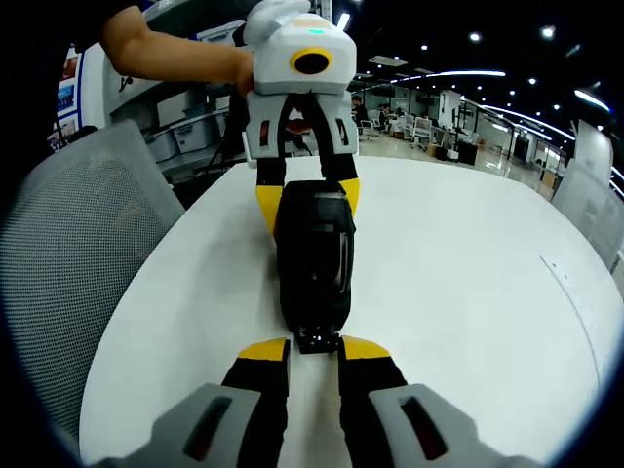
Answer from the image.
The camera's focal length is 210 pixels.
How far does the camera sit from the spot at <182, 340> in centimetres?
12.2 cm.
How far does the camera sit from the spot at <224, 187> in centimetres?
36.5 cm.
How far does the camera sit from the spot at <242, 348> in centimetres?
12.4 cm.
